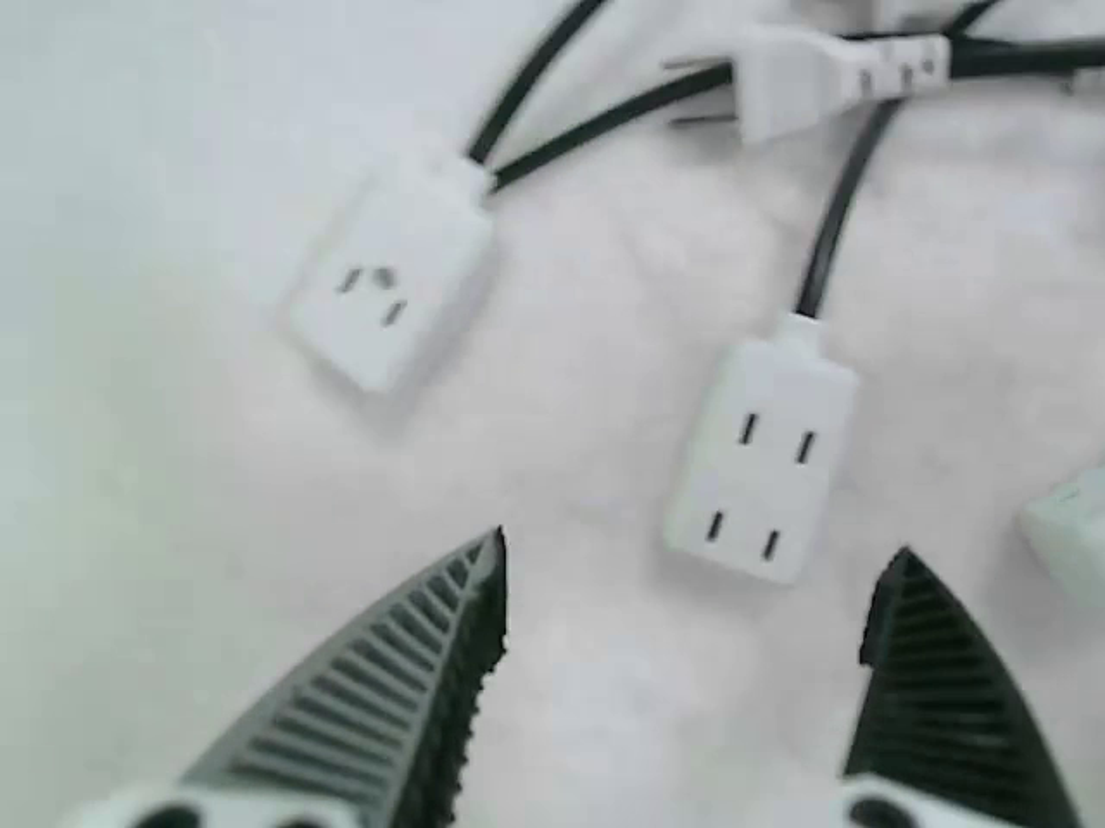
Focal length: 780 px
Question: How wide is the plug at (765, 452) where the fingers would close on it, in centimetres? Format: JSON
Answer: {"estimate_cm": 2.8}

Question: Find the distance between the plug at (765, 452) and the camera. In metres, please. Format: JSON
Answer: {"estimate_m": 0.155}

